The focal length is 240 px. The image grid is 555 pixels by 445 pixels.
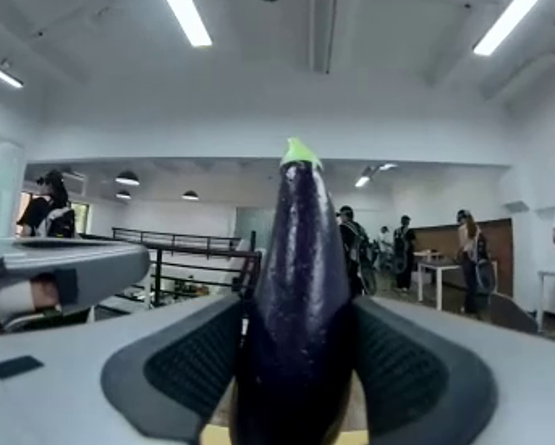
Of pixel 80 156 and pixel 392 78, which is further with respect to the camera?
pixel 80 156

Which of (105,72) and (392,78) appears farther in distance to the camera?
(105,72)

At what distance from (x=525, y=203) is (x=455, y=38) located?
2.431 meters

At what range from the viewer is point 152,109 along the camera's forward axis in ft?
10.481

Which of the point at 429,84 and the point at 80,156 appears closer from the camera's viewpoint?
the point at 429,84

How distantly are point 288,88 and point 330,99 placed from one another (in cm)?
60.0

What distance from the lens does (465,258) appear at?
10.631 ft

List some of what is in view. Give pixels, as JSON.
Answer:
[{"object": "eggplant", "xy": [300, 295]}]

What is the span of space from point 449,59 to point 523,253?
2979mm

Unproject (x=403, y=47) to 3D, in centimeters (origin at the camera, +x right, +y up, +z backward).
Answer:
(156.4, 213.9, -230.8)

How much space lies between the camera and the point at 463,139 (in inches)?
104.40

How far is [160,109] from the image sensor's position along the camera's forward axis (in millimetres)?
3177

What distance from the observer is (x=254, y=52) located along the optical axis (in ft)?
9.237

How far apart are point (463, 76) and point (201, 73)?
385.2cm

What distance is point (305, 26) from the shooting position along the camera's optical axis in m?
2.291

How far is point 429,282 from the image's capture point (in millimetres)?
5467

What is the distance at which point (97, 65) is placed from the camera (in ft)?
10.135

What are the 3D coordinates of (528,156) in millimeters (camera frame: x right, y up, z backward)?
(3489, 774, -2325)
